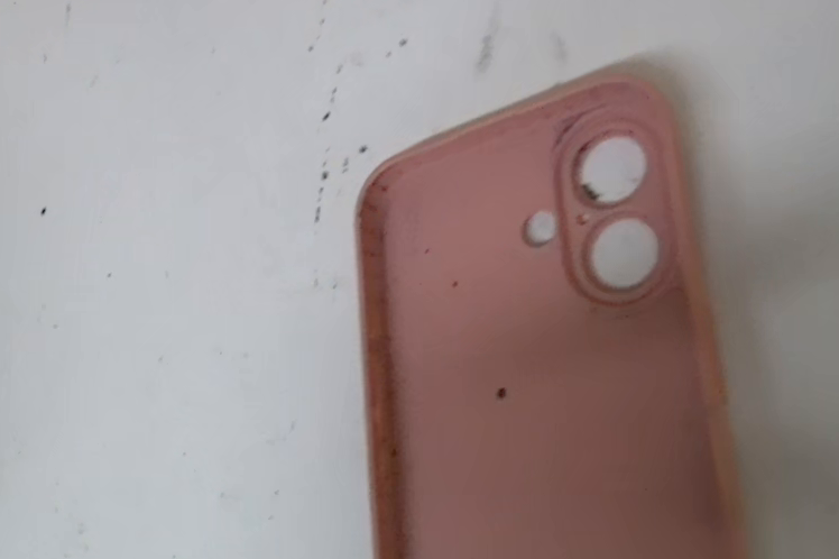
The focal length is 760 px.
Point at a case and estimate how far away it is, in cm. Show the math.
Position in the image: (545, 522)
Edge pixels: (375, 539), (738, 507)
Apparent size = √((738 - 375)² + (539 - 507)²) = 364 px
Real size ≈ 7.5 cm
Distance from the camera = focal length · real size / apparent size = 760 · 7.5 / 364 = 15.7 cm
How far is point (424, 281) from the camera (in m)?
0.180
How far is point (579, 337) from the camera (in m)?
0.159
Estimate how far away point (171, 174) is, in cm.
23.4
